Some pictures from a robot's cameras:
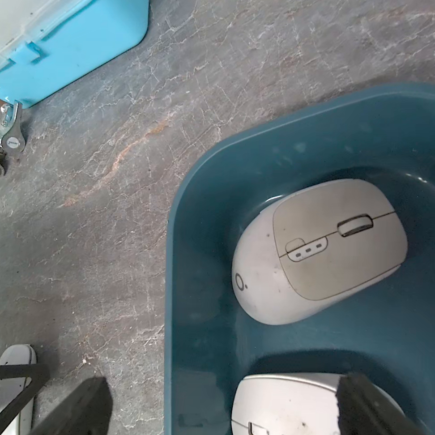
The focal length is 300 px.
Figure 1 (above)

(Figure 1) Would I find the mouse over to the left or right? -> right
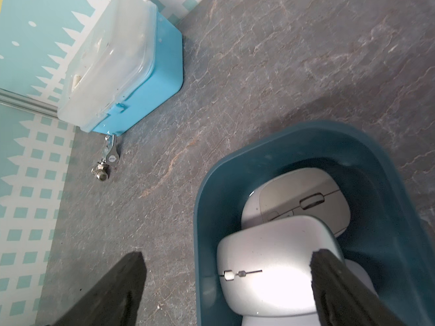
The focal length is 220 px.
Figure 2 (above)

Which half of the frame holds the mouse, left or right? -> right
